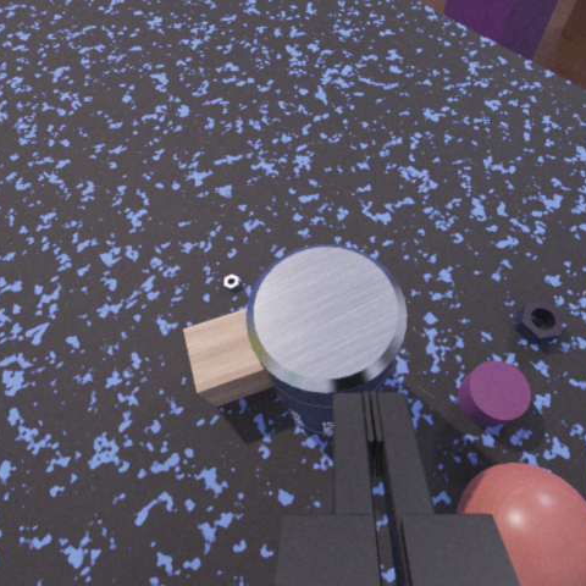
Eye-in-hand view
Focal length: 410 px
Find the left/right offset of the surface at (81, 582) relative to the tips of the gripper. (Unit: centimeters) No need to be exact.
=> 15 left
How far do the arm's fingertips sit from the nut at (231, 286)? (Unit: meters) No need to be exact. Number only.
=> 0.18
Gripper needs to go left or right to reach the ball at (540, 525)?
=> right
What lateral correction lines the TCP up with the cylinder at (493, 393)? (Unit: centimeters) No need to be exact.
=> 8 right
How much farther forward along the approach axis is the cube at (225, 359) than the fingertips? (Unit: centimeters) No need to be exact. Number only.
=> 8
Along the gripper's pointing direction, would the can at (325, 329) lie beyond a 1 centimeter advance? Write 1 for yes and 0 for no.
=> 1
